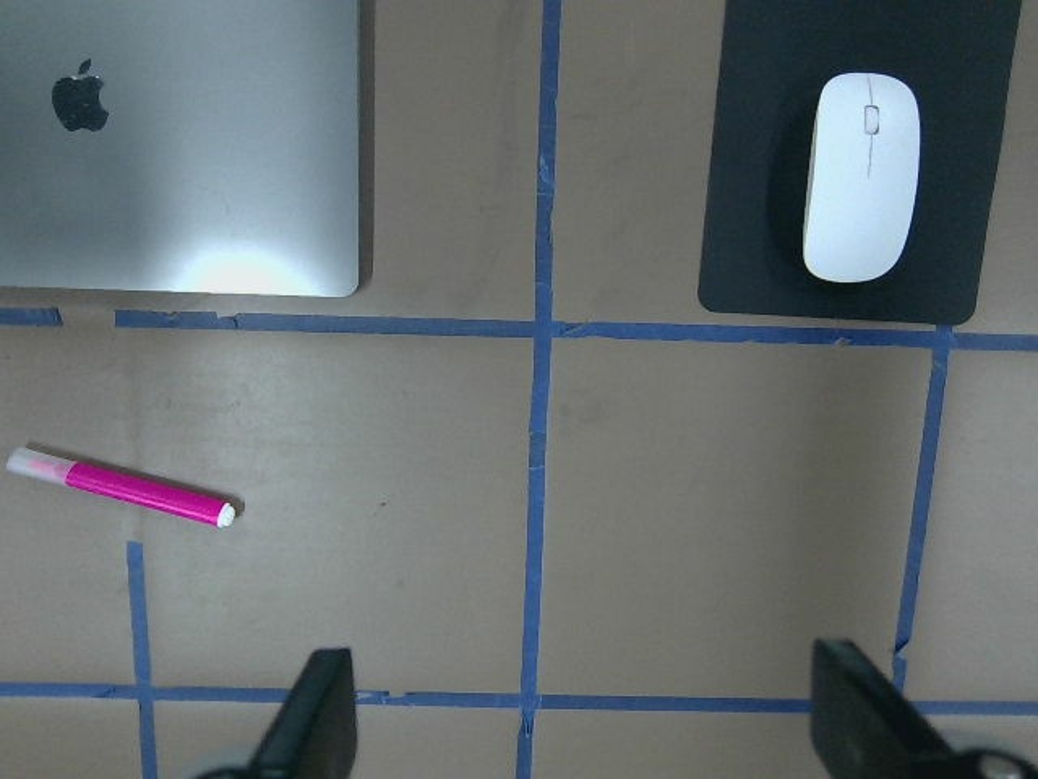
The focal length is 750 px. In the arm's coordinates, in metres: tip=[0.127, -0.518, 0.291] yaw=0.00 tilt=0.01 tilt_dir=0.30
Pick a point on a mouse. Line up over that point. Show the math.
Mouse: at (863, 174)
Spot straight below the gripper: (539, 432)
Gap right in the image ~ 0.178 m
Gap up in the image ~ 0.142 m
Image right, in the arm's axes = (cos(yaw), sin(yaw)) = (cos(0.00), sin(0.00)) = (1.000, 0.000)
Image up, in the arm's axes = (-sin(yaw), cos(yaw)) = (0.000, 1.000)
Move = gap right * image right + gap up * image up = 0.178 * (1.000, 0.000) + 0.142 * (0.000, 1.000) = (0.178, 0.142) m
New position = tip + move = (0.127, -0.518) + (0.178, 0.142) = (0.305, -0.376) m
Length of the move = sqrt(0.178**2 + 0.142**2) = 0.228 m
Lined up before moving (within 0.02 m)? 0.228 >= 0.02, so no
